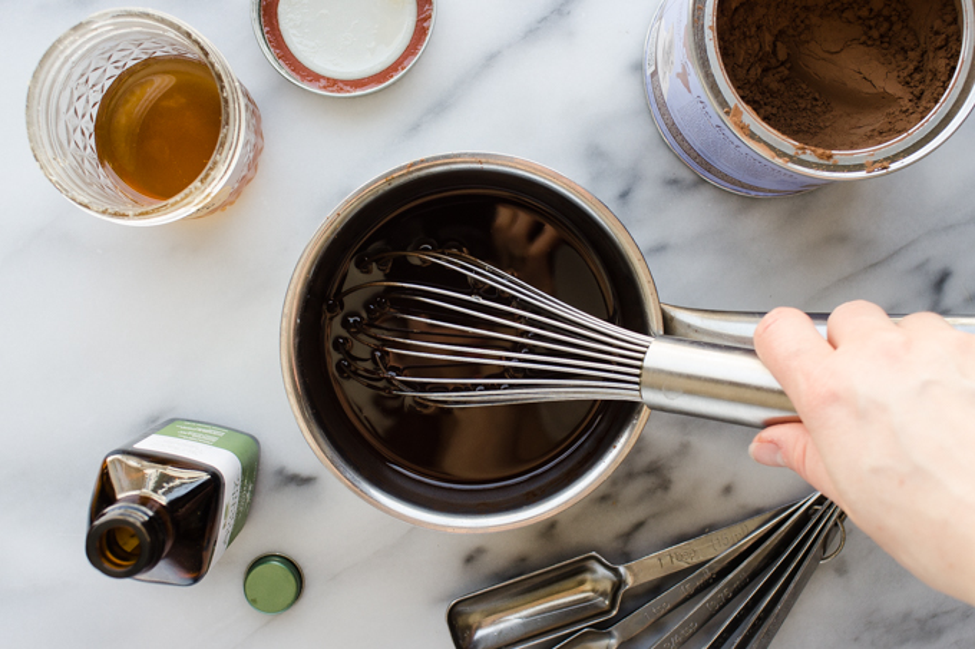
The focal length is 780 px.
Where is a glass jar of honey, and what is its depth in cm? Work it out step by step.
Location: (142, 121)
Edges: (39, 66), (251, 175)
Apparent span = sqrt((251 - 39)**2 + (175 - 66)**2) = 238 px
Actual span ~ 8.5 cm
Depth = focal length * actual span / apparent span = 780 * 8.5 / 238 = 27.9 cm
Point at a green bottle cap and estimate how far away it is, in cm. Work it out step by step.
Location: (273, 583)
Edges: (251, 605), (296, 563)
Apparent span = sqrt((296 - 251)**2 + (605 - 563)**2) = 62 px
Actual span ~ 2.3 cm
Depth = focal length * actual span / apparent span = 780 * 2.3 / 62 = 28.9 cm
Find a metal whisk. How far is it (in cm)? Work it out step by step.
Location: (538, 350)
Edges: (344, 320), (787, 401)
Apparent span = sqrt((787 - 344)**2 + (401 - 320)**2) = 450 px
Actual span ~ 14.9 cm
Depth = focal length * actual span / apparent span = 780 * 14.9 / 450 = 25.8 cm
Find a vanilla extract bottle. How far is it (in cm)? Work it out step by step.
Location: (171, 502)
Edges: (96, 568), (247, 434)
Apparent span = sqrt((247 - 96)**2 + (568 - 434)**2) = 202 px
Actual span ~ 6.6 cm
Depth = focal length * actual span / apparent span = 780 * 6.6 / 202 = 25.5 cm
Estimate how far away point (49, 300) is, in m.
0.30
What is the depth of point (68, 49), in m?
0.26
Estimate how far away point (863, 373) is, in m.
0.19
